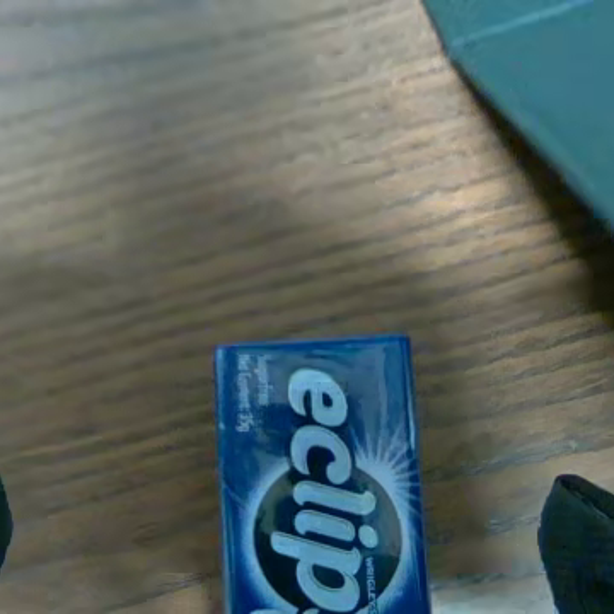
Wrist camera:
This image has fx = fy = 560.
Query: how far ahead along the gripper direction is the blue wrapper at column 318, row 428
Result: 1.2 cm
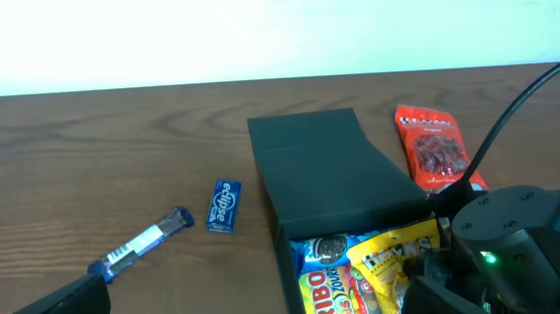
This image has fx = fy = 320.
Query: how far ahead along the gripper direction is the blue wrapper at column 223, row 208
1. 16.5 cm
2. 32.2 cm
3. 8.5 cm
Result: 2
